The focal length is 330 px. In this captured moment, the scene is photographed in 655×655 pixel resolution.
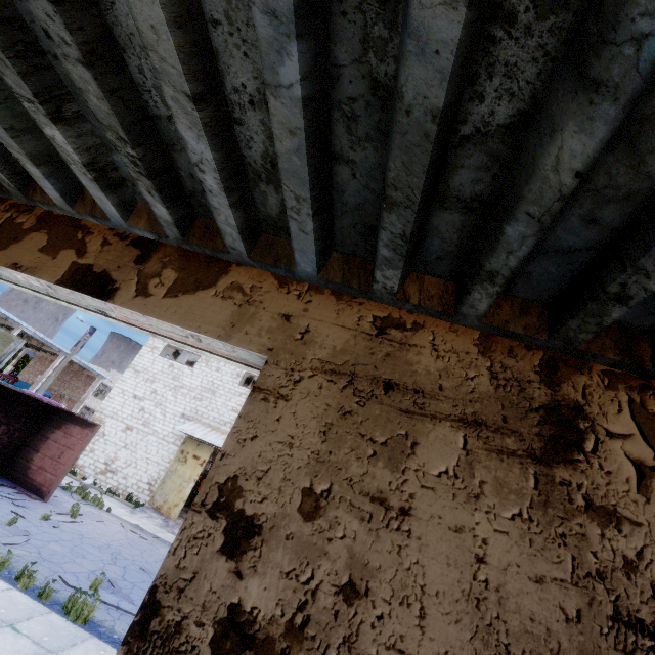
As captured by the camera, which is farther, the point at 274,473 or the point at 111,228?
the point at 111,228

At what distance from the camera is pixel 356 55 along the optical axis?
4.00ft

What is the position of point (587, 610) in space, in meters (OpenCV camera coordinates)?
(1.07, 1.16, 1.34)

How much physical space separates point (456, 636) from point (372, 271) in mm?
1793

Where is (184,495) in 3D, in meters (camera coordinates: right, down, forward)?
(-7.59, 8.96, 17.42)

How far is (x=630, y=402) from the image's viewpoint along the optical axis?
1.77m

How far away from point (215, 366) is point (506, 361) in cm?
2264

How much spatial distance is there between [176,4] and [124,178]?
1421 mm

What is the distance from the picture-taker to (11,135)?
83.1 inches

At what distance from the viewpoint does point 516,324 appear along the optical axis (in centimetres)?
191

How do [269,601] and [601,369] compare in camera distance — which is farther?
[601,369]

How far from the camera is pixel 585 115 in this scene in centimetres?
99

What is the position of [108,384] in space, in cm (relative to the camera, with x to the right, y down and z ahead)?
(-3090, 803, 4631)

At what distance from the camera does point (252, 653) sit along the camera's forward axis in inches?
51.6

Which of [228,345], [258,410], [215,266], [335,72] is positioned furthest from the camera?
[215,266]

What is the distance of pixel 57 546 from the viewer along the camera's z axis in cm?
927

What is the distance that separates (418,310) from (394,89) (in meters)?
1.20

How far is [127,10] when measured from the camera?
4.52 feet

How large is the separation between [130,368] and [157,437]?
559 cm

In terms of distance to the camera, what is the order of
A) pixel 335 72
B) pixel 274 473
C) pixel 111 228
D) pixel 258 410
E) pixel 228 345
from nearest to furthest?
pixel 335 72
pixel 274 473
pixel 258 410
pixel 228 345
pixel 111 228

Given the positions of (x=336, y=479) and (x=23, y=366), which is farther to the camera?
(x=23, y=366)

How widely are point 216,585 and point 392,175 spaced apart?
1.92 meters

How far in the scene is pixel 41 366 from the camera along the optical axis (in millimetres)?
45125
